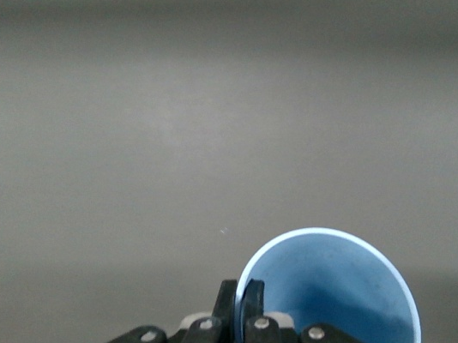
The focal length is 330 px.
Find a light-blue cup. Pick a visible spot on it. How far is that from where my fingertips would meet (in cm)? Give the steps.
Where the fingertips would meet: at (243, 314), depth: about 16.4 cm
Light-blue cup: at (323, 275), depth: about 18.5 cm
Ahead = object depth - fingertip depth = 18.5 - 16.4 = 2.1 cm
Right of the fingertips: about 4.4 cm
Down from the fingertips: about -1.4 cm
Straight-line distance = sqrt(ahead^2 + right^2 + down^2) = sqrt(2.1^2 + 4.4^2 + (-1.4)^2) = 5.1 cm
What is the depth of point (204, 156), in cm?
52.7
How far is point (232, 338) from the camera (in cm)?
13.7
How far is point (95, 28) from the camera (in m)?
0.551
